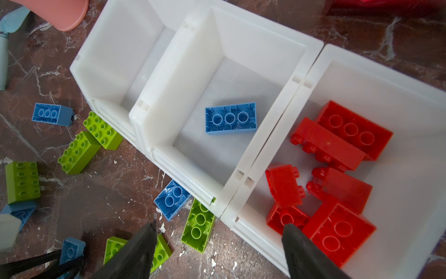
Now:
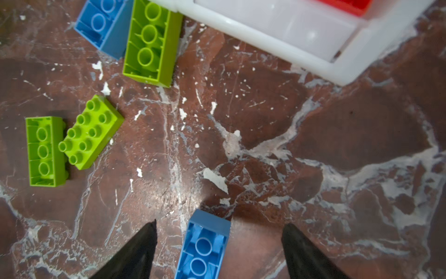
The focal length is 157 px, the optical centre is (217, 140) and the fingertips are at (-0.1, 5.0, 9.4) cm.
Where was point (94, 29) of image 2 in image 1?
[166, 205]
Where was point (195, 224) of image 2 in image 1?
out of view
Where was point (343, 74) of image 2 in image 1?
out of view
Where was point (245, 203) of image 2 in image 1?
out of view
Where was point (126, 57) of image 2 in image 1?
[184, 229]
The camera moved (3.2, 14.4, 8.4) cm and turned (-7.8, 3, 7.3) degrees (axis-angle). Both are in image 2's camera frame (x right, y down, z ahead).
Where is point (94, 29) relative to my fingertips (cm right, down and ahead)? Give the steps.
Match in image 1: (166, 205)
Lens distortion: small, but non-square pixels can throw off triangulation
Depth by eye ≈ 12.8 cm
Right of the camera ≈ -10.0 cm
Down from the camera ≈ -8.5 cm
Offset = (right, down, depth) - fingertips = (-10.0, -8.5, 12.8) - (-0.1, 5.0, 9.4) = (-9.9, -13.5, 3.4) cm
Between the fingers? no
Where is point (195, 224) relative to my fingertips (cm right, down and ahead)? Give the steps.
Match in image 1: out of view, so can't triangulate
Depth by eye ≈ 12.2 cm
Right of the camera ≈ -1.7 cm
Down from the camera ≈ 6.1 cm
Offset = (right, down, depth) - fingertips = (-1.7, 6.1, 12.2) - (-0.1, 5.0, 9.4) = (-1.6, 1.1, 2.8) cm
Between the fingers? no
